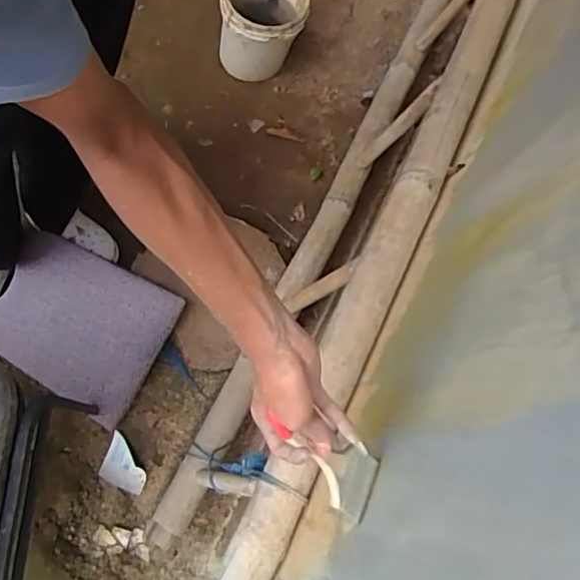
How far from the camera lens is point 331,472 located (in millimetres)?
590

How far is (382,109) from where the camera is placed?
142.0cm

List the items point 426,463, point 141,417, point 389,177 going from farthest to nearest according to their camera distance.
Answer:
point 389,177 → point 141,417 → point 426,463

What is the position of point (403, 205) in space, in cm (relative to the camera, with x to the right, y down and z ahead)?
(15.9, -13.4, 93.2)

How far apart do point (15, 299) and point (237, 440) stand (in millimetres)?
566

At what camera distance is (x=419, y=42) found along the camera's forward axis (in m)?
1.52

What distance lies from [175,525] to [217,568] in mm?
159

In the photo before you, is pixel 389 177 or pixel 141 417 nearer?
pixel 141 417

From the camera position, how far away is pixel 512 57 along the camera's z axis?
1045 millimetres

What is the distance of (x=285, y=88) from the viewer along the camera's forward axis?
59.57 inches

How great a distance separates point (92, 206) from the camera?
1.22 m

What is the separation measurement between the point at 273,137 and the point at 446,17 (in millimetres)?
523

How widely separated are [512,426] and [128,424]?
2.919 ft

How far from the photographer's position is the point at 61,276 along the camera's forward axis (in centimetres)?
111.3

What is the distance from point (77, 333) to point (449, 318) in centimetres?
76.6

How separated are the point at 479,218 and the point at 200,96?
928 millimetres

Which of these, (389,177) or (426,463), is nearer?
(426,463)

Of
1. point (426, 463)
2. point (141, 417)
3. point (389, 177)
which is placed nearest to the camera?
point (426, 463)

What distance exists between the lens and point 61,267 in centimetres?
111.0

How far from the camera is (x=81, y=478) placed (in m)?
1.12

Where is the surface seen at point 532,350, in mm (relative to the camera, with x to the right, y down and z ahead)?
(181, 46, 509)

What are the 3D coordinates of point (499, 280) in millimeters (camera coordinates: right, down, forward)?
(194, -11, 622)
